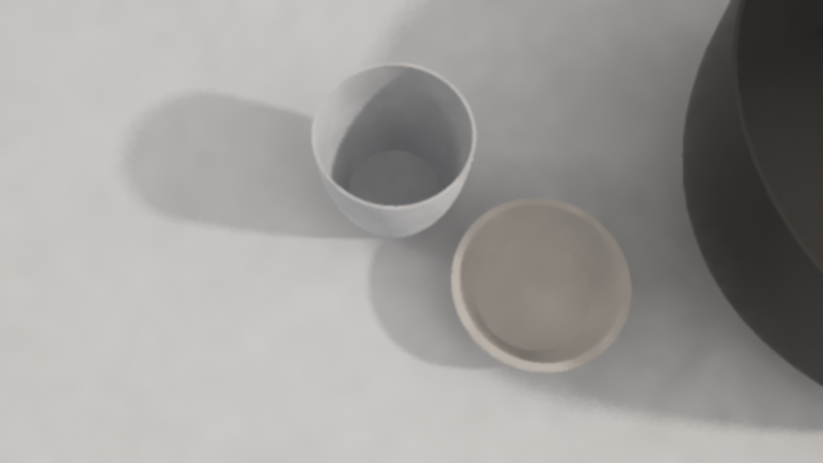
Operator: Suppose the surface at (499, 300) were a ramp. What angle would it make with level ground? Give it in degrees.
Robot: 0 degrees
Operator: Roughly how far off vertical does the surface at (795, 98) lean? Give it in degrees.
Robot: 90 degrees
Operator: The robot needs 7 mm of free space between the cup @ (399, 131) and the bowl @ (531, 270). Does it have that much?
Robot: yes
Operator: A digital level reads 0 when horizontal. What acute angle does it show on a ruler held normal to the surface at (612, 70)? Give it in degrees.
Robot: 90 degrees
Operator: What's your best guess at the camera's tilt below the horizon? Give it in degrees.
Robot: 70 degrees
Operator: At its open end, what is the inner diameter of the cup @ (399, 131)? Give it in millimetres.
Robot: 66 mm
